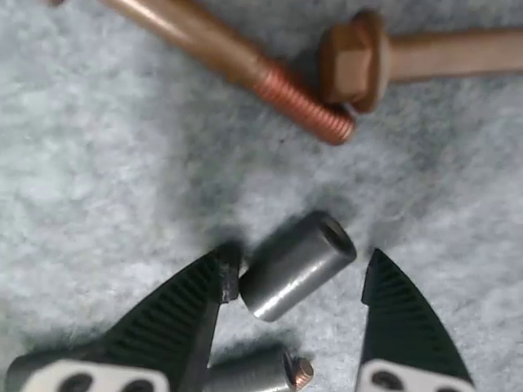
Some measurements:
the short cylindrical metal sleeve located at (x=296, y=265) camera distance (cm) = 10
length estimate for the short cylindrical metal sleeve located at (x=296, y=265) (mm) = 37
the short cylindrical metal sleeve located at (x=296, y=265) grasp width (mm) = 21
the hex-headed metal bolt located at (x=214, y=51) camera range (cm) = 8
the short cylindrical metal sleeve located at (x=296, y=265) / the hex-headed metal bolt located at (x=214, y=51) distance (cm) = 6
